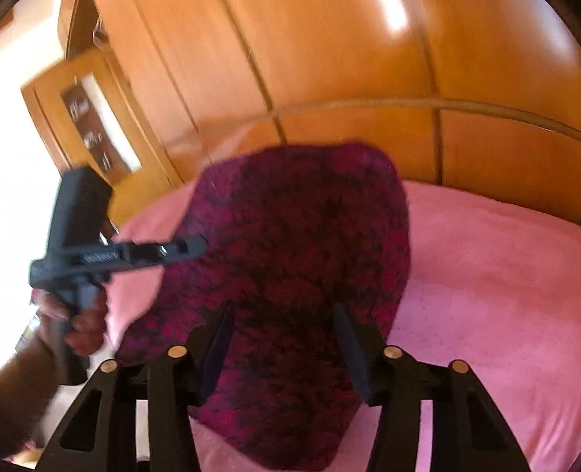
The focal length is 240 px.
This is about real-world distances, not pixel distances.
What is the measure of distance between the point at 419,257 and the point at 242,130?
2.035ft

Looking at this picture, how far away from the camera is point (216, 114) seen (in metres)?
0.70

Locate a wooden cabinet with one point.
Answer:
(78, 114)

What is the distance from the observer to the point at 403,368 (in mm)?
66

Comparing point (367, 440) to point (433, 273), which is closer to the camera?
point (367, 440)

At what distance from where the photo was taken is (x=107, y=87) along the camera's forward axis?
4.741 ft

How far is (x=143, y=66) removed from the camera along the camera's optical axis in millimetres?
685

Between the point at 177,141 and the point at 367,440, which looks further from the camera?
the point at 177,141

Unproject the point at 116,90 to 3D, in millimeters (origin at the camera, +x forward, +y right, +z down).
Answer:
(1518, -1615, -1408)

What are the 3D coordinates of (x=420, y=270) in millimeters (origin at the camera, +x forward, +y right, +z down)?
(290, 176, 45)

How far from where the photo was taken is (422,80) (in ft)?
1.07

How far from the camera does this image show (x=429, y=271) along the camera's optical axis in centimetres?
28.4

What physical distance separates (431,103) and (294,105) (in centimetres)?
32.1

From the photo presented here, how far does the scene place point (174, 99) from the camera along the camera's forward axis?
74.8cm

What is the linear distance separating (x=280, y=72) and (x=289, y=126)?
15.1 cm

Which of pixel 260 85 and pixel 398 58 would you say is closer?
pixel 398 58

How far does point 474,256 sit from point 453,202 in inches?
4.89

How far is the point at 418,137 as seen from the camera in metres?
0.42
